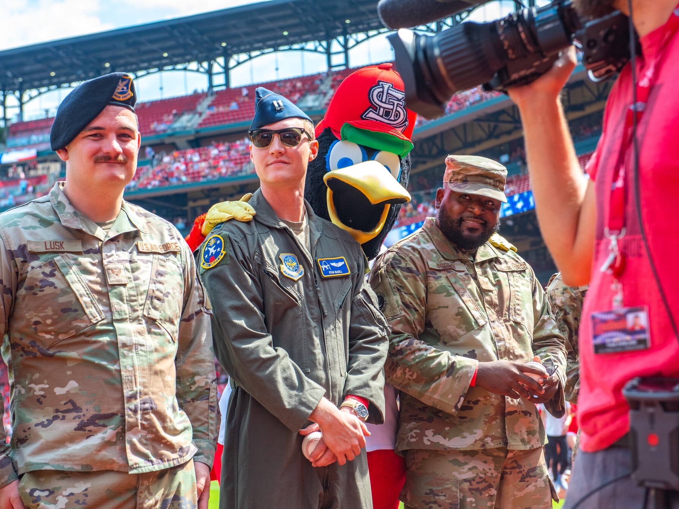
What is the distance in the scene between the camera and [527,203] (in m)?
17.6

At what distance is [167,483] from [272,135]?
1394mm

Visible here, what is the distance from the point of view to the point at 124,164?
8.12 feet

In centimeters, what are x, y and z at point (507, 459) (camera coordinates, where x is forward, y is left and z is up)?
(305, -71, -87)

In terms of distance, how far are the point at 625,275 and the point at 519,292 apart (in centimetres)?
222

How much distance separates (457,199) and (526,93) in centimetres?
202

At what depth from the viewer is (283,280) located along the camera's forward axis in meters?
2.72

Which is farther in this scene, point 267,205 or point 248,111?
point 248,111

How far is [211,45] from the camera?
29.8 m

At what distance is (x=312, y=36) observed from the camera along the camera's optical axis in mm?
28490

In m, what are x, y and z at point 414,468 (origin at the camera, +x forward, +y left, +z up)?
(3.08, -0.32, -0.92)

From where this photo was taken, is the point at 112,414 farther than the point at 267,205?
No

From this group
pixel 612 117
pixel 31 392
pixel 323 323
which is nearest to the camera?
pixel 612 117

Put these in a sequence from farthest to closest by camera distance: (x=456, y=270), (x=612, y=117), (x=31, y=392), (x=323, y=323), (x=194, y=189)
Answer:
(x=194, y=189)
(x=456, y=270)
(x=323, y=323)
(x=31, y=392)
(x=612, y=117)

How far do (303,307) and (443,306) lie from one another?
0.74 metres

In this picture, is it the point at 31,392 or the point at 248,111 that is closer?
the point at 31,392

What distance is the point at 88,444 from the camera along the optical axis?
2162mm

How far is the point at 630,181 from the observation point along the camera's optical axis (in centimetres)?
119

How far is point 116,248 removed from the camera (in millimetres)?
2410

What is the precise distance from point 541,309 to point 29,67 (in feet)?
110

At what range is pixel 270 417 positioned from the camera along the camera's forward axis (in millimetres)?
2609

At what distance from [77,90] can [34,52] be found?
31.8 m

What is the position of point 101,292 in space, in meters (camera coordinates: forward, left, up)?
(2.30, 0.77, -0.12)
